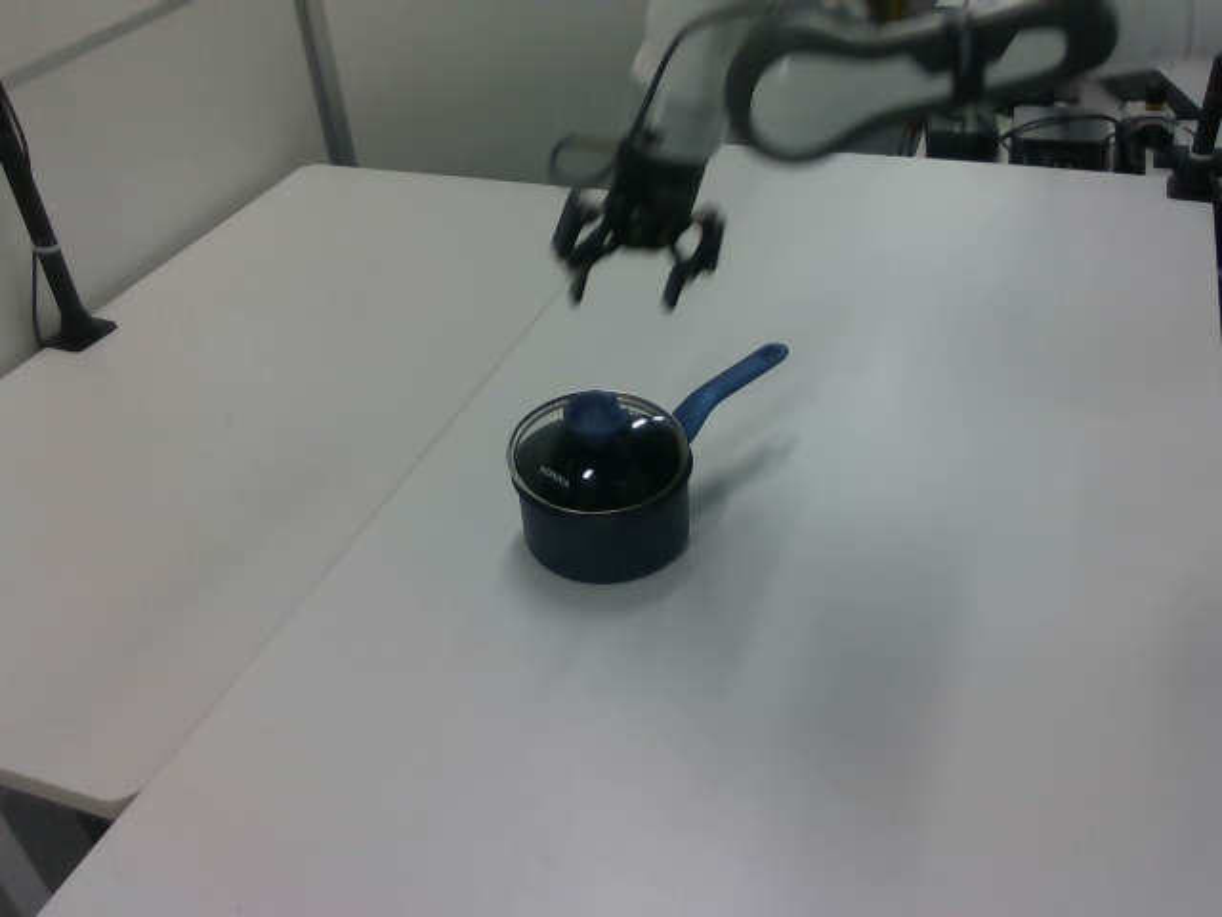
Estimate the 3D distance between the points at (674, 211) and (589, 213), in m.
0.073
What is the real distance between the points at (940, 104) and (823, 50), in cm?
8.8
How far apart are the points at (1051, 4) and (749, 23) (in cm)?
21.8
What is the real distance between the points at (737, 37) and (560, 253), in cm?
23.7
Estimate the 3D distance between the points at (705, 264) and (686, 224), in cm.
4.8
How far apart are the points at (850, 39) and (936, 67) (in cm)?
6.0
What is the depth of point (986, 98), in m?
0.790
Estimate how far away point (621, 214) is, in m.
0.994
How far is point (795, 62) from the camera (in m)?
0.785
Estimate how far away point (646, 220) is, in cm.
100.3
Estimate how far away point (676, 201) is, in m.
0.967
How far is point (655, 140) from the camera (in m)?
0.925
